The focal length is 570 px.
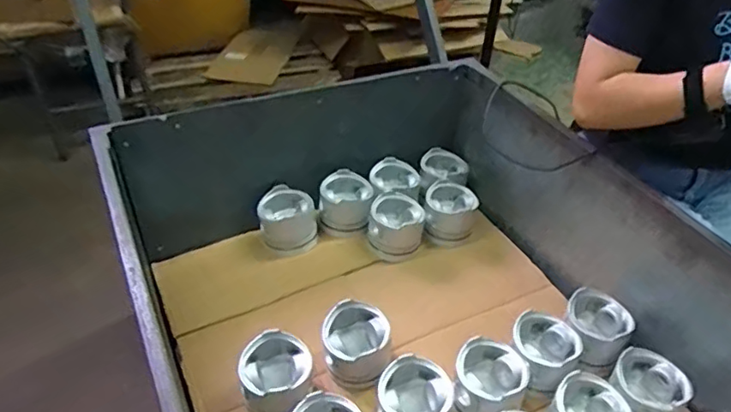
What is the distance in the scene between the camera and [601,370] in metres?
0.864

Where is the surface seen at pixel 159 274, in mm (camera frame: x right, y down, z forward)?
(-363, 122, 1016)

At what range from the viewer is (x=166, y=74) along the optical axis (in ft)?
7.649

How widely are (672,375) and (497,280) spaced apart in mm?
315

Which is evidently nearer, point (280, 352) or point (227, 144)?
point (280, 352)

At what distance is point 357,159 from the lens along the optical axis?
1.134 meters

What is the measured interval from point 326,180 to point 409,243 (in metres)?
0.205

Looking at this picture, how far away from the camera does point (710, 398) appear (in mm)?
799

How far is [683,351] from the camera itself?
830 millimetres

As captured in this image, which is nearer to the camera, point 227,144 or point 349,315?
point 349,315

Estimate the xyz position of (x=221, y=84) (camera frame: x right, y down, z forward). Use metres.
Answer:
(-0.553, -0.467, 2.229)

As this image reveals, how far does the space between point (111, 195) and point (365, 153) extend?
510 mm

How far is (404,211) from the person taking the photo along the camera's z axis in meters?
1.088

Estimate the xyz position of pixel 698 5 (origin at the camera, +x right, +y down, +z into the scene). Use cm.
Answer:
(46.3, -27.9, 77.5)

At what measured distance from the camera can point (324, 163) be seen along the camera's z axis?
109.0 cm

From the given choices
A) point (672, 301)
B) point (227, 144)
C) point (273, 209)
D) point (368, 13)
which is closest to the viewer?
point (672, 301)

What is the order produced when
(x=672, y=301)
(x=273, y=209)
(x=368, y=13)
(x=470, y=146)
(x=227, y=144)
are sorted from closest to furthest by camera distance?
(x=672, y=301) → (x=227, y=144) → (x=273, y=209) → (x=470, y=146) → (x=368, y=13)

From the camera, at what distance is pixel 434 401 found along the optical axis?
0.782 meters

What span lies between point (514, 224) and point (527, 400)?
1.335ft

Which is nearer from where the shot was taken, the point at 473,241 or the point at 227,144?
the point at 227,144

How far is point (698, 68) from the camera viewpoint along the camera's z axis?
0.761 metres

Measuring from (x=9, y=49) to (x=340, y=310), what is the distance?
1.457 metres

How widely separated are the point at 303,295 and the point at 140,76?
5.488ft
